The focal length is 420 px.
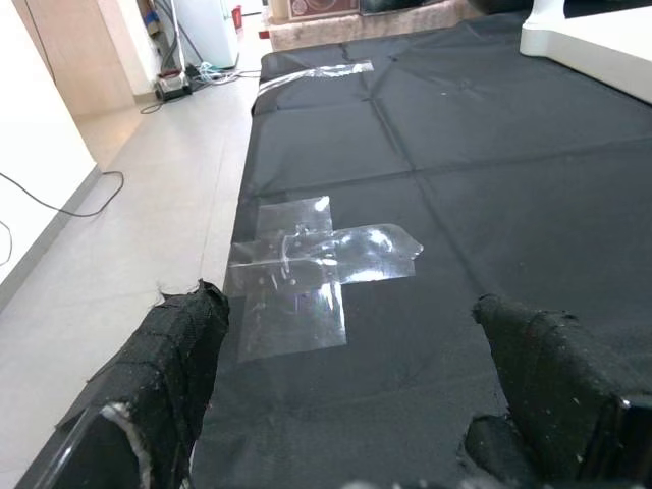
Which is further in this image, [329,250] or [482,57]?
[482,57]

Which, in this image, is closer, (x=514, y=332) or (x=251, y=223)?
(x=514, y=332)

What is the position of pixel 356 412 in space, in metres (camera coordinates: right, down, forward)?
(0.013, 0.081, 0.199)

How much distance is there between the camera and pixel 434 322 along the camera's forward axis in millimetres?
237

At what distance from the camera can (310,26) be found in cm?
110.9

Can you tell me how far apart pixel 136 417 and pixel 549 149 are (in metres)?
0.40

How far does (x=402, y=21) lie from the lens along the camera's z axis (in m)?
1.11

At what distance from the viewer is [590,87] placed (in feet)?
1.58

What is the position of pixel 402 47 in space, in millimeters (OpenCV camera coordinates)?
(132, -354, 740)

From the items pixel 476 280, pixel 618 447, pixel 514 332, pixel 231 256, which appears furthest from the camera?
pixel 231 256

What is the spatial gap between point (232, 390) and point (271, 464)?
45mm

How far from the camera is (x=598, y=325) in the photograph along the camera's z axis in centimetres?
20.9

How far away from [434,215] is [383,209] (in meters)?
0.04

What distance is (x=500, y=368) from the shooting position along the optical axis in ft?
0.31

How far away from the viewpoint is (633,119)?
0.40m

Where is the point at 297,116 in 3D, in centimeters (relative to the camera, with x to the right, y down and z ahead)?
(-3.9, -15.9, 51.6)

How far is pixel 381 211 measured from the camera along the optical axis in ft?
1.09

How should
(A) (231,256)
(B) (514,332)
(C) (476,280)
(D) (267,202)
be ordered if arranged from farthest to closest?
(D) (267,202) → (A) (231,256) → (C) (476,280) → (B) (514,332)

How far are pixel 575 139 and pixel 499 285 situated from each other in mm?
222

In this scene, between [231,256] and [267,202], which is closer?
[231,256]

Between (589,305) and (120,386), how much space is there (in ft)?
0.77

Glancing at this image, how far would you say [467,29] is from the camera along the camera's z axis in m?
0.80

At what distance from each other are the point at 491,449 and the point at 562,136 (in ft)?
1.27
